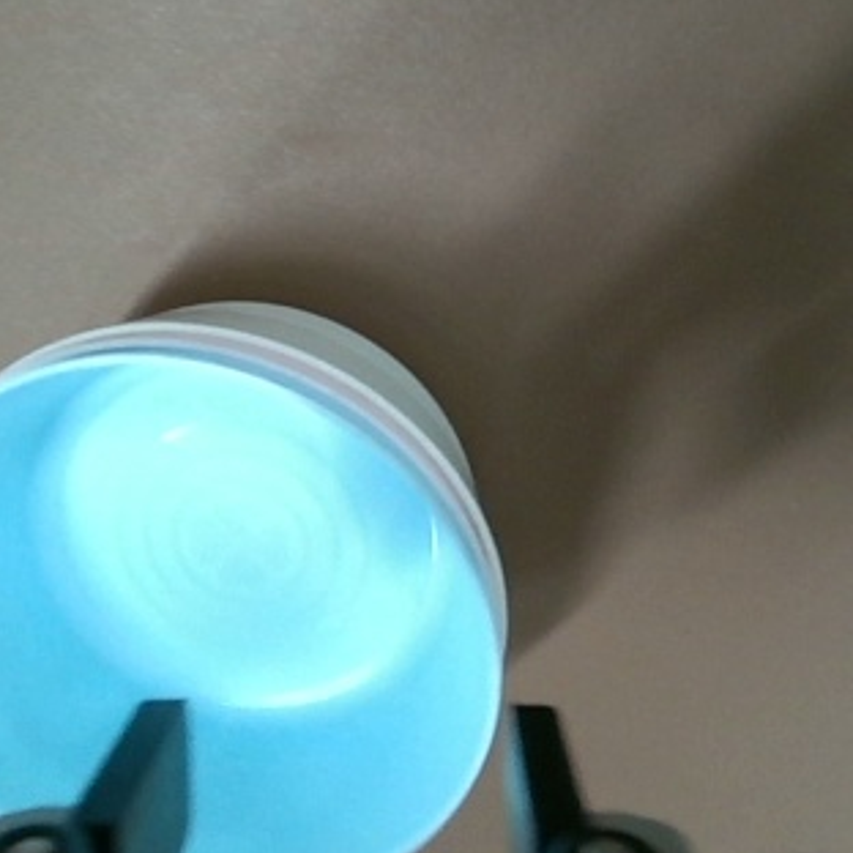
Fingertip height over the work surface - 8.5 centimeters
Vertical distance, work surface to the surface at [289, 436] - 1.9 centimeters
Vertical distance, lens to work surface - 21.4 centimeters
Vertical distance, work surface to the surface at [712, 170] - 0.0 centimeters
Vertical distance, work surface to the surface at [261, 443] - 1.9 centimeters
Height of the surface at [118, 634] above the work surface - 2.3 centimeters
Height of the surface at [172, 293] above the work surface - 0.0 centimeters
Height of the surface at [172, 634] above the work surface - 2.0 centimeters
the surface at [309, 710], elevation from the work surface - 2.4 centimeters
